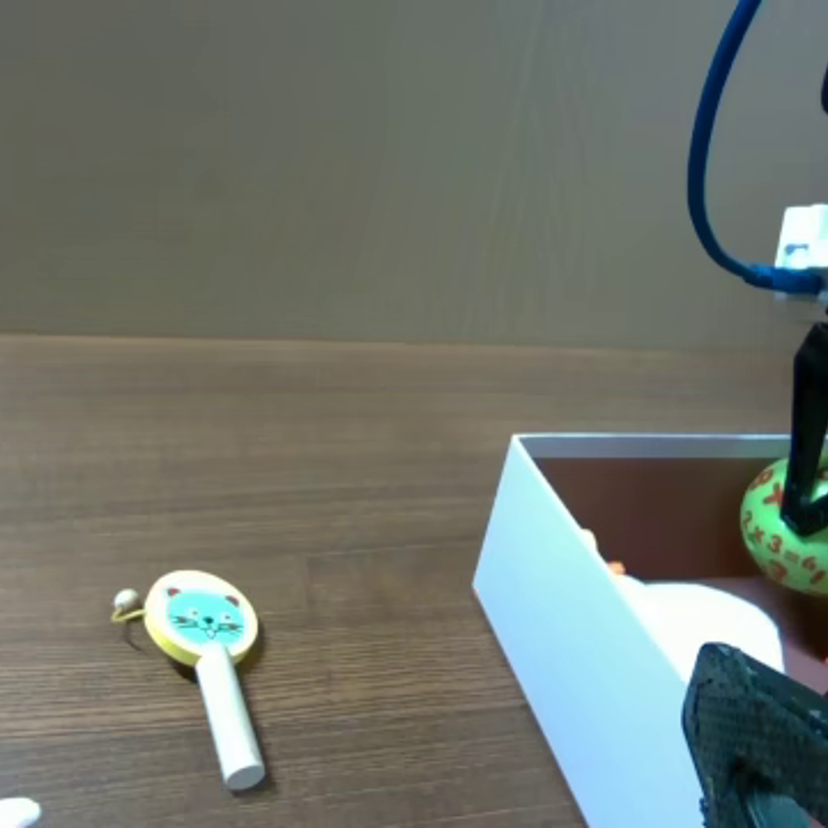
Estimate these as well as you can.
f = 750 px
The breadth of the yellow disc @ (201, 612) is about 2 inches.
